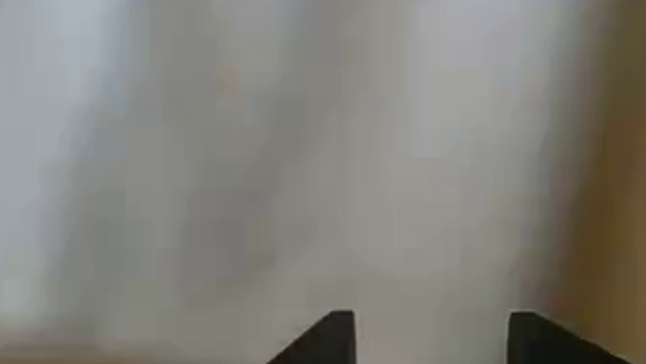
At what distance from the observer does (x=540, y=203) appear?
0.504 feet

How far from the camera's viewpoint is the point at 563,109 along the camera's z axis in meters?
0.157

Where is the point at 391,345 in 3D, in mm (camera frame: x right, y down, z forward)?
(17, 40, 146)

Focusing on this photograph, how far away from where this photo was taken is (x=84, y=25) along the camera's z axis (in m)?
0.149

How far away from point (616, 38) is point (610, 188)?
0.131ft

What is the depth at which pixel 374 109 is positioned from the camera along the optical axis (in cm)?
15.3

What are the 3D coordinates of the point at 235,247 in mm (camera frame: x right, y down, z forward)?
(-20, 15, 145)

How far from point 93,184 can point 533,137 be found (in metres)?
0.107

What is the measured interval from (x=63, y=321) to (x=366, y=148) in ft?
0.263

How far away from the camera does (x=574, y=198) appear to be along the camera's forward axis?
0.505 ft

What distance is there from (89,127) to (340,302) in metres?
0.070

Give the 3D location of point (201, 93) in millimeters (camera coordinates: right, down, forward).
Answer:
(-28, -20, 149)

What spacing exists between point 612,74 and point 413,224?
0.067 meters

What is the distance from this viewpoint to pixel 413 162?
152 mm

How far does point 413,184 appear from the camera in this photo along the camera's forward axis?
0.151 meters

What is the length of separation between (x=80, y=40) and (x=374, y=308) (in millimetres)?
92

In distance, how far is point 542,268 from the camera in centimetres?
15.1

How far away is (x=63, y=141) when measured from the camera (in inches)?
5.71
